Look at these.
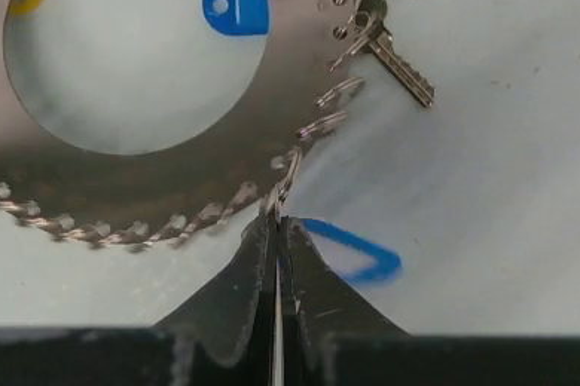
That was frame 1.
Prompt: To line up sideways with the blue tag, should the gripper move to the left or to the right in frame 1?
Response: right

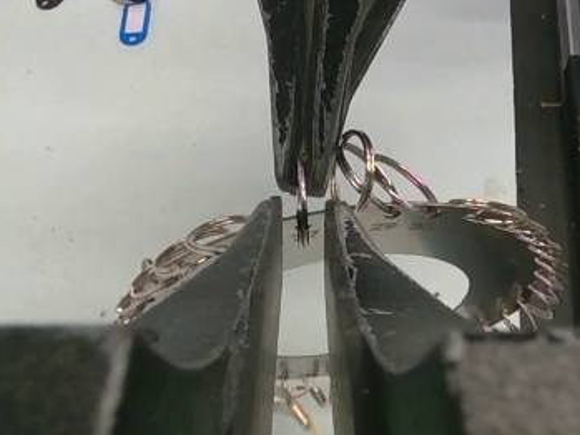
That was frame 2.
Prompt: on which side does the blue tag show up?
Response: left

